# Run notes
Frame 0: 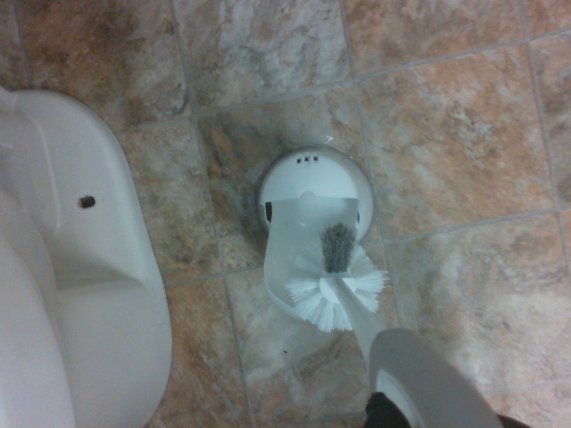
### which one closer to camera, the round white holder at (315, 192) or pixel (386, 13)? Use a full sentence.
When the round white holder at (315, 192) and pixel (386, 13) are compared by distance to the camera, the closer is the round white holder at (315, 192).

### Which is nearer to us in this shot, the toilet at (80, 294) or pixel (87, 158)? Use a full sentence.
Measured from the camera, the closer of the toilet at (80, 294) and pixel (87, 158) is the toilet at (80, 294).

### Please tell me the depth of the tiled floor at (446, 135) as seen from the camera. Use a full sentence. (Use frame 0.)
In camera coordinates, the tiled floor at (446, 135) has a depth of 24.0 inches.

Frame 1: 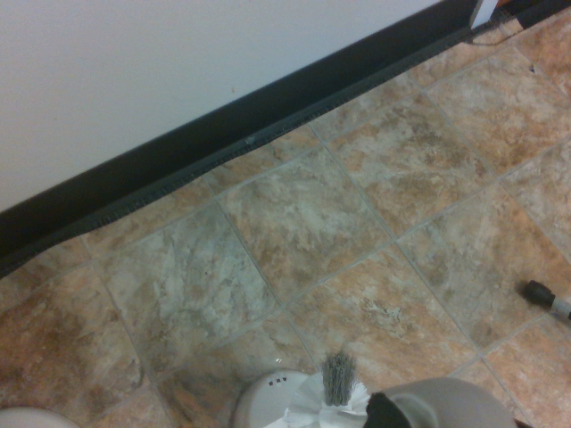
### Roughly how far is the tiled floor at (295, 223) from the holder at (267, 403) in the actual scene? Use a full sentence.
Measured point to point, the tiled floor at (295, 223) and the holder at (267, 403) are 12.6 inches apart.

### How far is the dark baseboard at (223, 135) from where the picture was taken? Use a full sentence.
The z-distance from the camera to the dark baseboard at (223, 135) is 32.2 inches.

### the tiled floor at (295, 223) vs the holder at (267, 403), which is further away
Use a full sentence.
Of the tiled floor at (295, 223) and the holder at (267, 403), the more remote from the camera is the tiled floor.

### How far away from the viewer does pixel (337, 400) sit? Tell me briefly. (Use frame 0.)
Looking through the camera, pixel (337, 400) is about 24.8 inches away.

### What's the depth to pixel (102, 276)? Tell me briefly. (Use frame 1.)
The camera's distance to pixel (102, 276) comes out to 29.6 inches.

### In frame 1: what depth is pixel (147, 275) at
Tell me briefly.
The camera's distance to pixel (147, 275) comes out to 29.8 inches.

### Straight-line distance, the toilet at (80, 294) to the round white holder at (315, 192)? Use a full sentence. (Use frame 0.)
Going straight from the toilet at (80, 294) to the round white holder at (315, 192) covers 10.4 inches.

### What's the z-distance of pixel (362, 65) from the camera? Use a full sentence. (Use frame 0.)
From the look of it, pixel (362, 65) is 24.2 inches from the camera.

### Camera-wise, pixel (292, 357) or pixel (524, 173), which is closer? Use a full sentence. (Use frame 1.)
Comparing pixel (292, 357) with pixel (524, 173), the nearer to the camera is pixel (292, 357).

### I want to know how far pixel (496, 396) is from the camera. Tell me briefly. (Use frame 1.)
The depth of pixel (496, 396) is 27.4 inches.

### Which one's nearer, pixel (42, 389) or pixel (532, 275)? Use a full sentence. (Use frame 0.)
Measured from the camera, the closer of pixel (42, 389) and pixel (532, 275) is pixel (42, 389).

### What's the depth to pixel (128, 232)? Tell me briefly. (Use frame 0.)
Looking through the camera, pixel (128, 232) is about 24.8 inches away.

